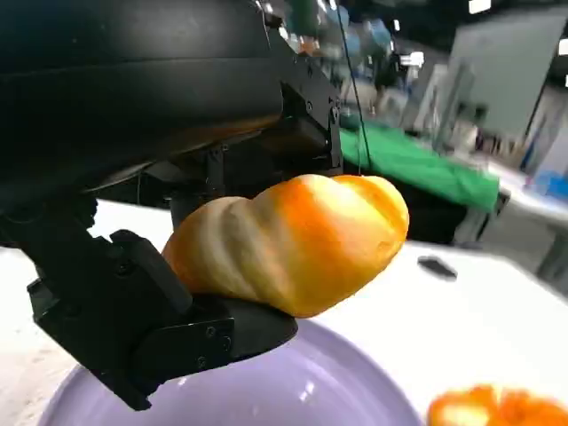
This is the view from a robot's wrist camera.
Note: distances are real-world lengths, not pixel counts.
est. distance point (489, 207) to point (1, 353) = 32.9 inches
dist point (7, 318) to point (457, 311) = 16.7 inches
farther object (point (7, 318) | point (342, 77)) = point (342, 77)
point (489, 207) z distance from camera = 30.1 inches
